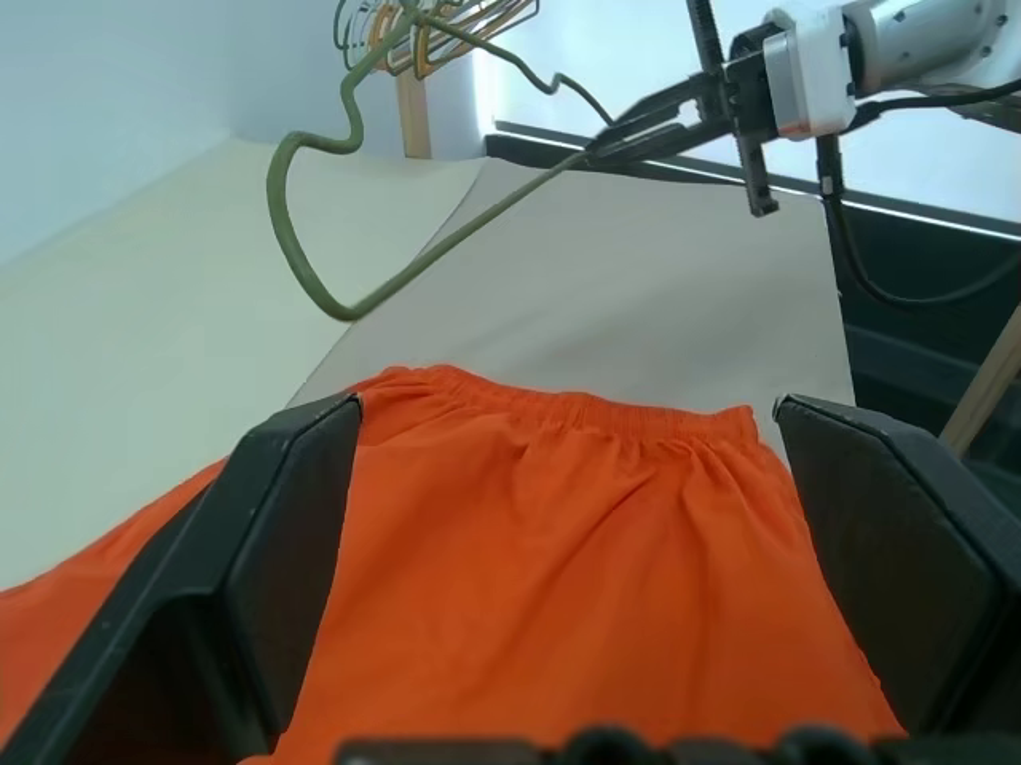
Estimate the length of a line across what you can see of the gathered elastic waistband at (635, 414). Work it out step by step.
Physical size ≈ 21.7 cm
Opposite edges: (430, 386), (757, 431)
Apparent size = √((757 − 430)² + (431 − 386)²) = 330 px
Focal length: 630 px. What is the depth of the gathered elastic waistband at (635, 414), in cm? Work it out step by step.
Distance = focal length × physical size ÷ apparent size = 630 × 21.7 ÷ 330 = 41.4 cm
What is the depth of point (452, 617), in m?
0.311
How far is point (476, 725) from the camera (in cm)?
26.9
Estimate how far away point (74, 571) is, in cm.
34.1
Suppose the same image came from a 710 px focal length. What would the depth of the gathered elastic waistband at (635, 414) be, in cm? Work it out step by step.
Distance = focal length × physical size ÷ apparent size = 710 × 21.7 ÷ 330 = 46.7 cm
